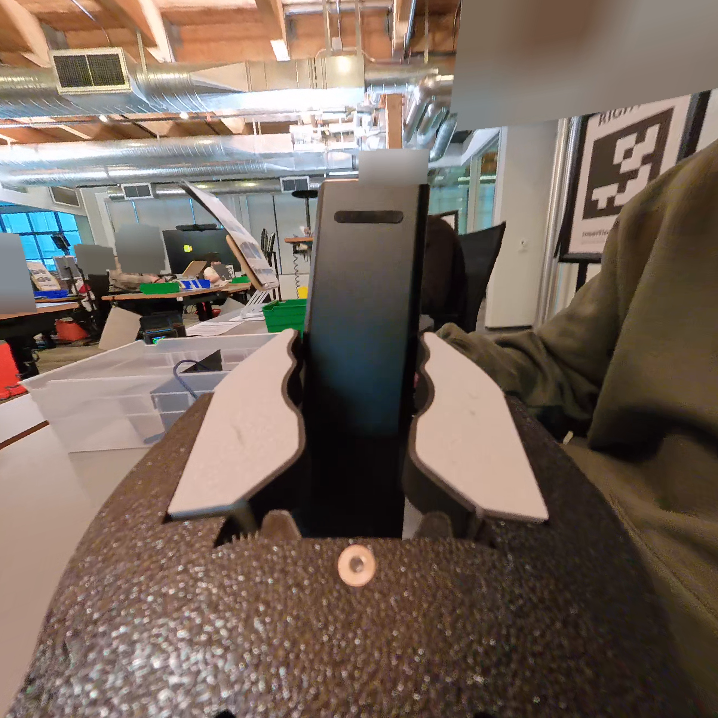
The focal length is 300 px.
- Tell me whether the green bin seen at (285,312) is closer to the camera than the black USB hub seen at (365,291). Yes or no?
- No
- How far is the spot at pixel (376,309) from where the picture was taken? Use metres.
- 0.124 metres, roughly.
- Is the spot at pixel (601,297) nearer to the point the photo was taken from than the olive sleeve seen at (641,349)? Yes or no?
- No
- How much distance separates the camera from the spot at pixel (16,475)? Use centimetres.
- Depth: 34.8 centimetres.
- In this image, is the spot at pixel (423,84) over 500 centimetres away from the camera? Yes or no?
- No
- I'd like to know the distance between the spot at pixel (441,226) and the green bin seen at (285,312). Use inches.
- Around 26.4 inches, point to point.
